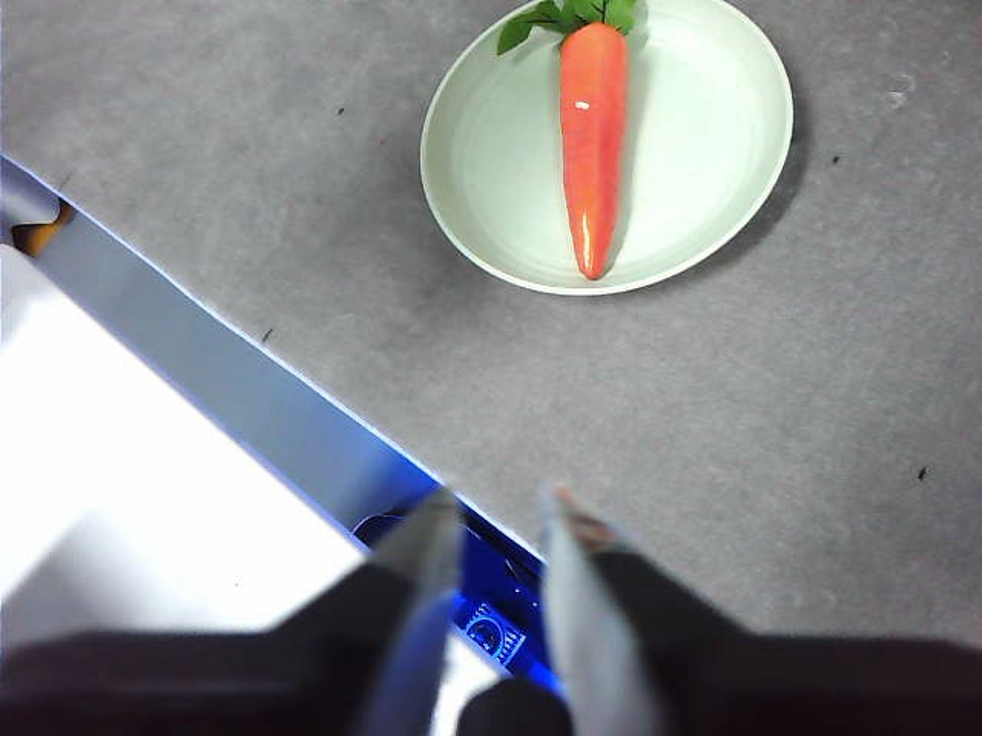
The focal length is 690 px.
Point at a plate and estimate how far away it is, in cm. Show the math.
Location: (708, 138)
Edges: (420, 153), (788, 143)
Size in the image = √((788 - 420)² + (153 - 143)²) = 368 px
True size ≈ 19.6 cm
Depth = focal length × true size / size in the image = 690 × 19.6 / 368 = 36.8 cm
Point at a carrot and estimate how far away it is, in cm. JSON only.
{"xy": [591, 26], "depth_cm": 37.4}
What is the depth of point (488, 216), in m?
0.402
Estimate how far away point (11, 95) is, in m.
0.540
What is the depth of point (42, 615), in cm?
38.7
